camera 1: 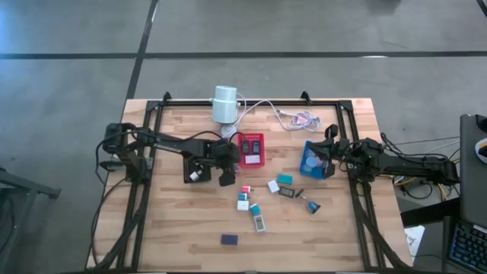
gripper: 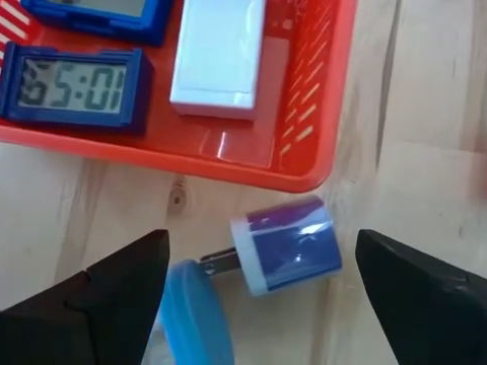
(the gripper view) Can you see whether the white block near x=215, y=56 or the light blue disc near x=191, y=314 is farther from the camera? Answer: the white block
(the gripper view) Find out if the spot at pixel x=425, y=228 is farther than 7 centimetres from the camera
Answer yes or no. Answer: yes
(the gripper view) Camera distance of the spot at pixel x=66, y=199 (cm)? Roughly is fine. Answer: 15 centimetres
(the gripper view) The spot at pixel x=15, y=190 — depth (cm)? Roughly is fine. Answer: 15 centimetres
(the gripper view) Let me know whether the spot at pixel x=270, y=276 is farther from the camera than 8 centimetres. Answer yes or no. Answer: yes
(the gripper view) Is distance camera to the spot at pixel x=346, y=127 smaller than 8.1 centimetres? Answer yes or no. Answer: no
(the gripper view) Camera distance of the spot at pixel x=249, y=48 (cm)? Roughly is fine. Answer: 13 centimetres
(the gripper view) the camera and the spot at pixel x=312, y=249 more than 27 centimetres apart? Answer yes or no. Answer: no
